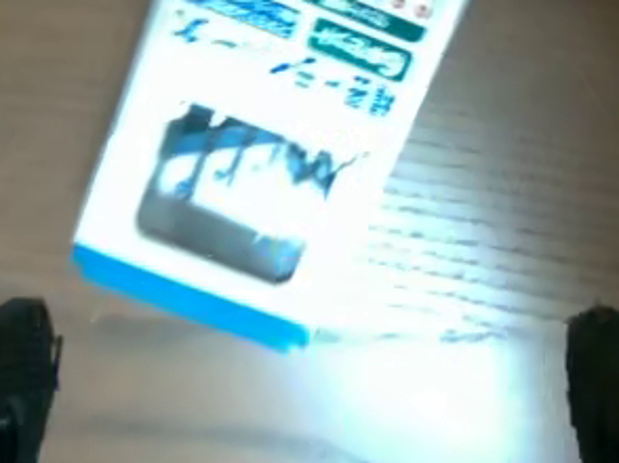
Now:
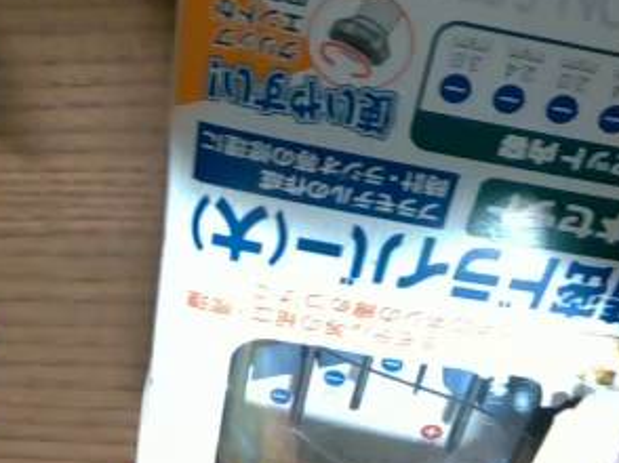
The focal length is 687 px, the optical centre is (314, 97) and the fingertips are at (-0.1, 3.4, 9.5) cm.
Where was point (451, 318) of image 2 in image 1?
[293, 98]
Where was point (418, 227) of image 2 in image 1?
[279, 39]
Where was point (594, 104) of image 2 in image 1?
out of view
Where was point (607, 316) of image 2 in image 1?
[369, 111]
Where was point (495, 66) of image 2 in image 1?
out of view
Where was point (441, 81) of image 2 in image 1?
out of view
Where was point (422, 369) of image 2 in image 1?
[273, 133]
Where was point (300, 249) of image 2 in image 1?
[218, 43]
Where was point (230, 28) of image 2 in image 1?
out of view
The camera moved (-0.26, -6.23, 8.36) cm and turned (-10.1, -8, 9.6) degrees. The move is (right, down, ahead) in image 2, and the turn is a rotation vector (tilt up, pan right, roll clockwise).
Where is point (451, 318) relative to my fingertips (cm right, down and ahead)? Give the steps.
Match in image 1: (293, 98)
Lens distortion: small
Corrected for the turn = (293, 98) rotated by (10.1, 8, -9.6) degrees = (380, -29)
Shift in y = -29 − 318 = -347 px
Pixels from centre = -29 − 97 = -126 px
Depth = (focal length × move down − pixels from centre × move ahead) / shift = (687 × (-6.23) − (-126) × 8.36) / (-347) = (-4280.01 − (-1053.36)) / (-347) = -3226.65 / (-347) = 9.3 cm
Right of the camera = (x − centre x) × depth / focal length = (451 − 314) × 9.3 / 687 = 1.9 cm
Down from the camera = (y − centre y) × depth / focal length = (318 − 97) × 9.3 / 687 = 3.0 cm
From the fingertips = (right, down, depth) − fingertips = (1.9, 3.0, 9.3) − (-0.1, 3.4, 9.5) = (2.0, -0.4, -0.2) cm
Between the fingers? yes
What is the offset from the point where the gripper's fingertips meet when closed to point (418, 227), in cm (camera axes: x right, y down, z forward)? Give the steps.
Match in image 1: (279, 39)
Lens distortion: small
Corrected for the turn = (279, 39) rotated by (10.1, 8, -9.6) degrees = (355, -87)
Shift in y = -87 − 227 = -314 px
Pixels from centre = -87 − 97 = -184 px
Depth = (focal length × move down − pixels from centre × move ahead) / shift = (687 × (-6.23) − (-184) × 8.36) / (-314) = (-4280.01 − (-1538.24)) / (-314) = -2741.77 / (-314) = 8.7 cm
Right of the camera = (x − centre x) × depth / focal length = (418 − 314) × 8.7 / 687 = 1.3 cm
Down from the camera = (y − centre y) × depth / focal length = (227 − 97) × 8.7 / 687 = 1.6 cm
From the fingertips = (right, down, depth) − fingertips = (1.3, 1.6, 8.7) − (-0.1, 3.4, 9.5) = (1.4, -1.8, -0.8) cm
Between the fingers? no
